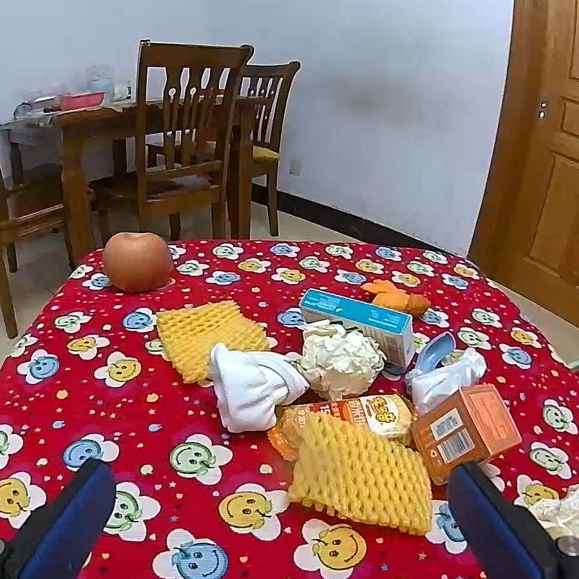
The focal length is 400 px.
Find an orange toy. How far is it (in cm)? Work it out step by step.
Location: (377, 287)
Endpoints: (361, 287), (429, 306)
Apparent span = √((429 − 361)² + (306 − 287)²) = 71 px
Physical span ≈ 7.3 cm
Distance = focal length × physical span / apparent span = 400 × 7.3 / 71 = 41.1 cm
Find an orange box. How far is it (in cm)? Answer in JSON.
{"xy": [469, 427], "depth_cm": 19.9}
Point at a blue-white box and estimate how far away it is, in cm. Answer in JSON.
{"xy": [387, 328], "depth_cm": 27.7}
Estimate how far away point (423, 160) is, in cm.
163.8
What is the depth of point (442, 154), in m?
1.560
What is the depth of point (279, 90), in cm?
158.2
